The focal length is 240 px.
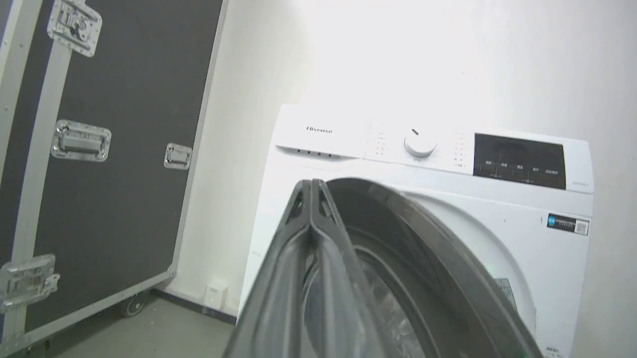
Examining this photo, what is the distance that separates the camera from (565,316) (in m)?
0.390

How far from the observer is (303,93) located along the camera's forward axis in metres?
0.917

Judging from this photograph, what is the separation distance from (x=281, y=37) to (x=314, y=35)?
0.427 ft

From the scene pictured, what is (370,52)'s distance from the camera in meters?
0.880

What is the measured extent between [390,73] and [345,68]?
16.5 cm

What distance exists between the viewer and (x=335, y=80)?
89.4 cm

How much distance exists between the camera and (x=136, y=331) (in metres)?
0.959

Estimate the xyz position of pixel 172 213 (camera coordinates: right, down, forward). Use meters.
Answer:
(-0.683, 0.187, 1.135)

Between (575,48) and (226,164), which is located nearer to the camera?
(575,48)

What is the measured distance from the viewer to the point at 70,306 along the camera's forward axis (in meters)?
0.737

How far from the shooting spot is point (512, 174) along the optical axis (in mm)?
404

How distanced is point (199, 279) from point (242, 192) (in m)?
0.472

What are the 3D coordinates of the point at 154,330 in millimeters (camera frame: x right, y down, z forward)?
(-686, 660, 987)

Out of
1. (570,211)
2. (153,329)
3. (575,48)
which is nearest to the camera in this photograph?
(570,211)

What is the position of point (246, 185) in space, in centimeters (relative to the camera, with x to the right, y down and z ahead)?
(-32.6, 5.7, 111.2)

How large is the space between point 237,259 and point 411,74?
1052 millimetres

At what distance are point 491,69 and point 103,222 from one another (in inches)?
56.16

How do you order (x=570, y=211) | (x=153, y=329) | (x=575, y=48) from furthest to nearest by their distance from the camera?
(x=153, y=329), (x=575, y=48), (x=570, y=211)

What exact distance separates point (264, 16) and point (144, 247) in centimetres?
108.6

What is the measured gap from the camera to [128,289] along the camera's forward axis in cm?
95.8

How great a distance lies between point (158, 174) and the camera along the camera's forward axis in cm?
94.6

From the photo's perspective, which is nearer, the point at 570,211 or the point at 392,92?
the point at 570,211

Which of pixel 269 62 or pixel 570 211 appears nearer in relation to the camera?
pixel 570 211
